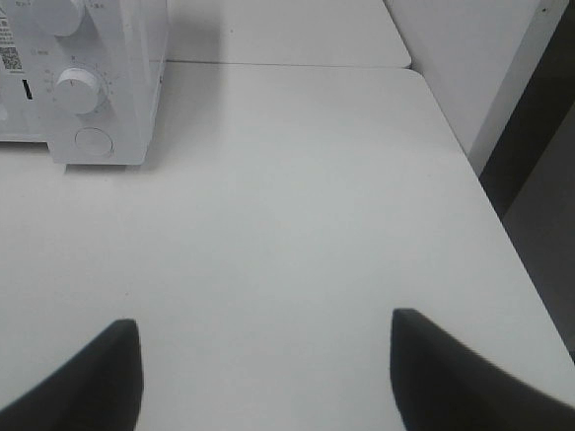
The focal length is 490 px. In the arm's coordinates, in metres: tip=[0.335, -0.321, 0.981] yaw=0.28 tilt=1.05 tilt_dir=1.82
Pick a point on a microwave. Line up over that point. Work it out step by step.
Microwave: pixel (122, 59)
Going straight down, the gripper lands: below the image
Offset right in the image ≈ -0.105 m
Offset up in the image ≈ 0.324 m
Image right, in the arm's axes = (cos(yaw), sin(yaw)) = (cos(0.28), sin(0.28)) = (0.961, 0.276)
Image up, in the arm's axes = (-sin(yaw), cos(yaw)) = (-0.276, 0.961)
Move = offset right × image right + offset up × image up = -0.105 × (0.961, 0.276) + 0.324 × (-0.276, 0.961) = (-0.190, 0.282) m
Target = tip + move = (0.335, -0.321) + (-0.190, 0.282) = (0.145, -0.039) m
Distance to move = √((-0.190)² + 0.282²) = 0.340 m
Lined up before the move (within 0.02 m)? 0.340 ≥ 0.02, so no
